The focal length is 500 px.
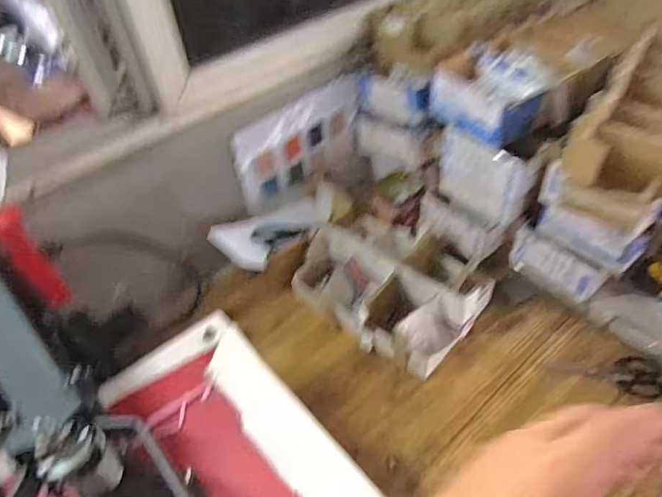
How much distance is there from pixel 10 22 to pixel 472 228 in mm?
738

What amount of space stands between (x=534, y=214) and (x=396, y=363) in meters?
0.355

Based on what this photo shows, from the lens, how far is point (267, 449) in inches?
21.75

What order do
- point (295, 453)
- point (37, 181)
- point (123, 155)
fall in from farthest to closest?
point (123, 155)
point (37, 181)
point (295, 453)

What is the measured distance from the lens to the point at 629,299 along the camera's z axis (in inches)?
33.41

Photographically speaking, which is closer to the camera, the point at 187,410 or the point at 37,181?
the point at 187,410

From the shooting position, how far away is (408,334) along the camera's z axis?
0.785 metres

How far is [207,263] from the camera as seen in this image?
3.277 feet

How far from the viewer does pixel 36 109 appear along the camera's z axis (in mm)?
719

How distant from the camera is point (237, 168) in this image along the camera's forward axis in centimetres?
93.7

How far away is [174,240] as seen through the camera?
3.132 ft

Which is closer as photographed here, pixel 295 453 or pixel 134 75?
pixel 295 453

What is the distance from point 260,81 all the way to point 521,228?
533 millimetres

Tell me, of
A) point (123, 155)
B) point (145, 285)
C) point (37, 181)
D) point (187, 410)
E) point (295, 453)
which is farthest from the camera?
point (145, 285)

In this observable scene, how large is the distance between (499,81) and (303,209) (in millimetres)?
476

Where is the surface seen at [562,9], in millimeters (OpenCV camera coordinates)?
(444, -456, 954)

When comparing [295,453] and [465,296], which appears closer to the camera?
[295,453]

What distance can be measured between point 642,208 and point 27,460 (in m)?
0.732

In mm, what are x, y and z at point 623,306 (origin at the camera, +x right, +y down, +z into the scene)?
(516, 103, 841)

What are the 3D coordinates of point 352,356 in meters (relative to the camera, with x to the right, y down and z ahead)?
(0.037, 0.185, 0.836)

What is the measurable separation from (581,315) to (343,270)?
43.4 cm

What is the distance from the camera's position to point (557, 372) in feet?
2.555

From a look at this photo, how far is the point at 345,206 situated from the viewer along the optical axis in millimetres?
1011
